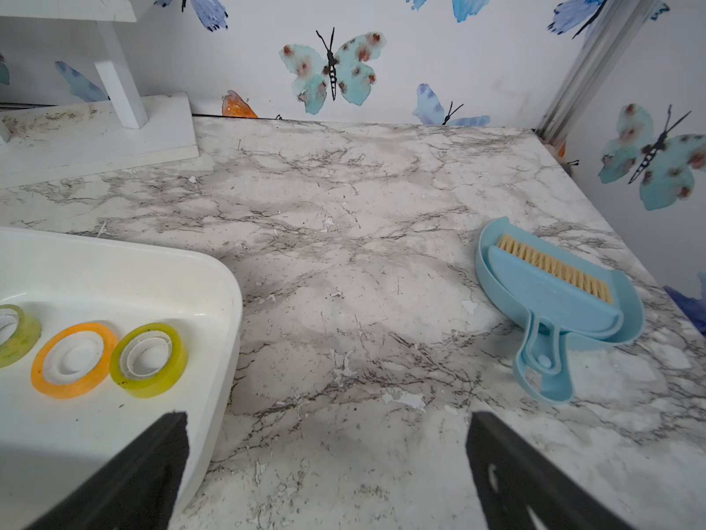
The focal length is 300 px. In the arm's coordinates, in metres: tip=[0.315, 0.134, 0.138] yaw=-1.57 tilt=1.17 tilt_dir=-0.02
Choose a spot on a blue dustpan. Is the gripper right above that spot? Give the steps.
Blue dustpan: at (557, 387)
Where the gripper would land: (313, 484)
Offset right in the image ≈ 0.165 m
Offset up in the image ≈ 0.050 m
Image right, in the arm's axes = (cos(yaw), sin(yaw)) = (cos(-1.57), sin(-1.57)) = (0.001, -1.000)
Image up, in the arm's axes = (-sin(yaw), cos(yaw)) = (1.000, 0.001)
Move = offset right × image right + offset up × image up = 0.165 × (0.001, -1.000) + 0.050 × (1.000, 0.001) = (0.050, -0.165) m
Target = tip + move = (0.315, 0.134) + (0.050, -0.165) = (0.365, -0.031) m
Distance to move = √(0.050² + (-0.165)²) = 0.172 m
Lined up (within 0.02 m)? 0.172 ≥ 0.02, so no
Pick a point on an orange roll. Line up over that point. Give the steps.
Orange roll: at (71, 361)
Where the gripper would land: (313, 484)
Offset right in the image ≈ -0.185 m
Offset up in the image ≈ 0.068 m
Image right, in the arm's axes = (cos(yaw), sin(yaw)) = (cos(-1.57), sin(-1.57)) = (0.001, -1.000)
Image up, in the arm's axes = (-sin(yaw), cos(yaw)) = (1.000, 0.001)
Move = offset right × image right + offset up × image up = -0.185 × (0.001, -1.000) + 0.068 × (1.000, 0.001) = (0.068, 0.185) m
Target = tip + move = (0.315, 0.134) + (0.068, 0.185) = (0.383, 0.319) m
Distance to move = √(0.068² + 0.185²) = 0.197 m
Lined up before the move (within 0.02 m)? 0.197 ≥ 0.02, so no
